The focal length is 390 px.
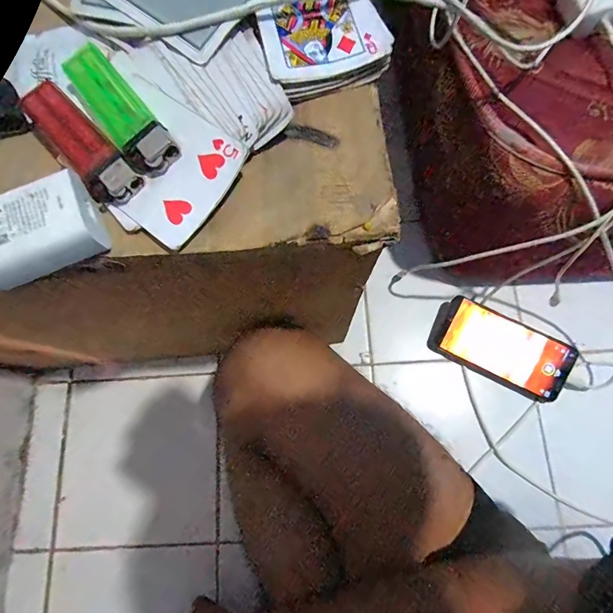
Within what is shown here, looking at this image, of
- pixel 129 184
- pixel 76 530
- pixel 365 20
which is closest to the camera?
pixel 129 184

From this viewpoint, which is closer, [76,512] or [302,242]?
[302,242]

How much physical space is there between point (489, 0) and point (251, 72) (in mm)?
361

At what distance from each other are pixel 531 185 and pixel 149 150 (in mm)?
324

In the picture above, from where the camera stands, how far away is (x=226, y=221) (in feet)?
0.651

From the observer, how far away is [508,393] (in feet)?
1.623

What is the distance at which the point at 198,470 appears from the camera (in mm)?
510

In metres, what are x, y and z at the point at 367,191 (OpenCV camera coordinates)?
(0.031, -0.059, 0.197)

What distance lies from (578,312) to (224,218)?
51.9cm

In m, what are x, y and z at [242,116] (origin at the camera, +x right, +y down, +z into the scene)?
(-0.032, -0.097, 0.197)

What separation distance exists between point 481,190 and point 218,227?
28.5 cm

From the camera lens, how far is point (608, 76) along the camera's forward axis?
0.364 metres

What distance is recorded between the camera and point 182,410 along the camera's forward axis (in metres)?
0.517

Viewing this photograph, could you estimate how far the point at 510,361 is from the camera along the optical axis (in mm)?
489

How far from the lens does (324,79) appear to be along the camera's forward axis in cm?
20.6

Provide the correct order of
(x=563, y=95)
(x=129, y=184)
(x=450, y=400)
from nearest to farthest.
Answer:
(x=129, y=184) → (x=563, y=95) → (x=450, y=400)

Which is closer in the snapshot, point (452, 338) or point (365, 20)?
point (365, 20)

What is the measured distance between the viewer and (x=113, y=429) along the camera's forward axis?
50.9cm

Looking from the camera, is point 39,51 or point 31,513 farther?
point 31,513

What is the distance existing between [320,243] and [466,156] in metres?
0.250

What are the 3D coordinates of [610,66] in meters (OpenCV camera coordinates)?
(0.286, -0.225, 0.364)

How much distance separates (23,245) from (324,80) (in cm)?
16.9

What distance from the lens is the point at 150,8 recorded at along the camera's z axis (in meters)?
0.213
